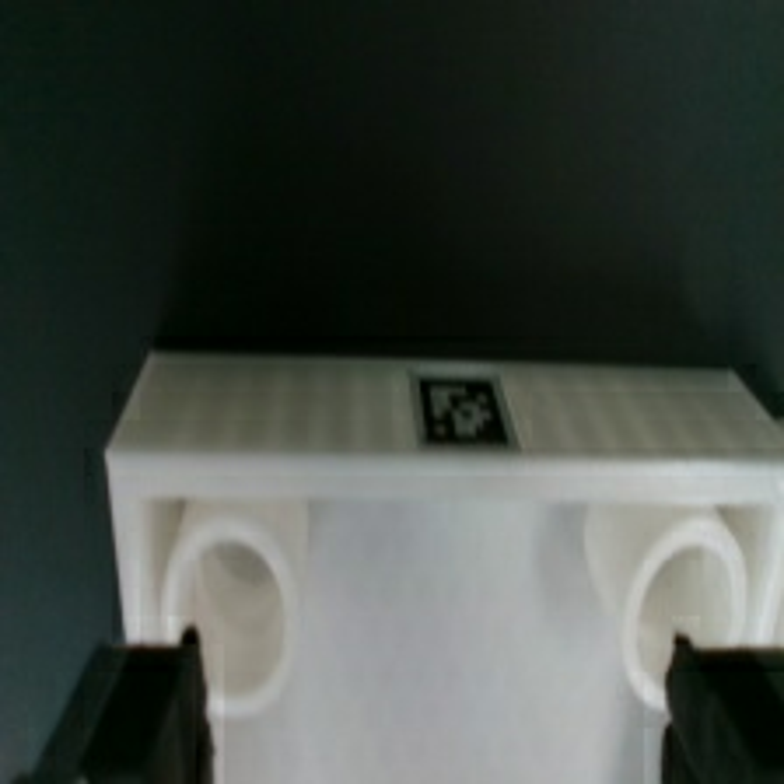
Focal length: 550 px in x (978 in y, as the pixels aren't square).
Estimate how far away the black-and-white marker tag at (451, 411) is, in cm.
13.9
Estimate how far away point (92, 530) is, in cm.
15.7
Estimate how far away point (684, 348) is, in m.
0.156
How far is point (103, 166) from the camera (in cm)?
13.5
